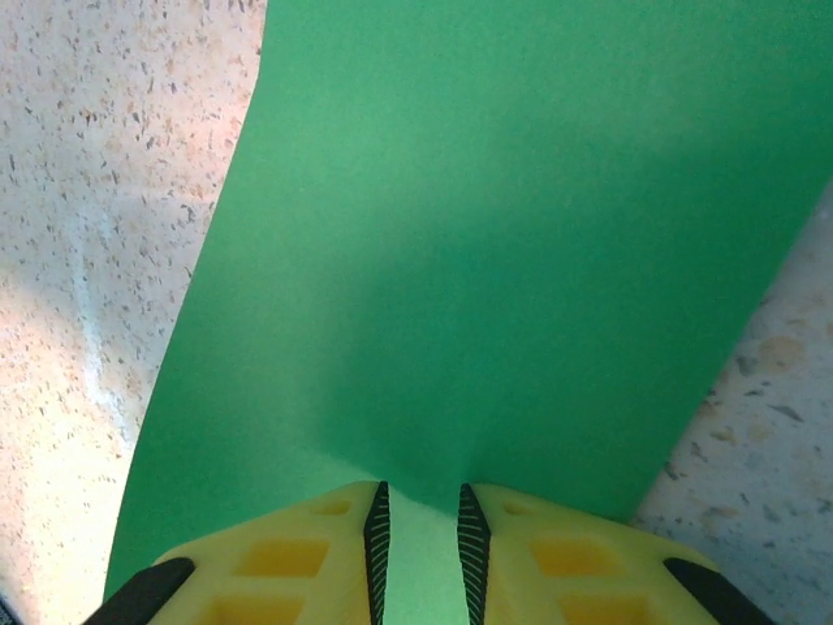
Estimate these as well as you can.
**gripper to the green sheet at x=508, y=222 move?? left right up down fwd back
In mm, please.**
12 mm to the right, 51 mm up and 6 mm forward

